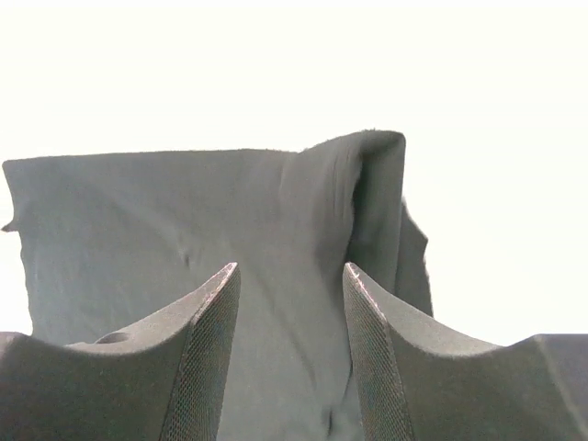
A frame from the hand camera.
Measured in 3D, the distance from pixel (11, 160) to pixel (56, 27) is 22.6 cm.
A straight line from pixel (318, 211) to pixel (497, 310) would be 12.6 cm long.
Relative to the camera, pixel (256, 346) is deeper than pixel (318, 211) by 7.1 cm.
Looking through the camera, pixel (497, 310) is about 21.6 cm away.
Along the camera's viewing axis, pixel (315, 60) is 25.6 cm out.
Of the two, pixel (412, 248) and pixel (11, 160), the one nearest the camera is pixel (412, 248).
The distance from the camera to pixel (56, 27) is 42.5 cm.
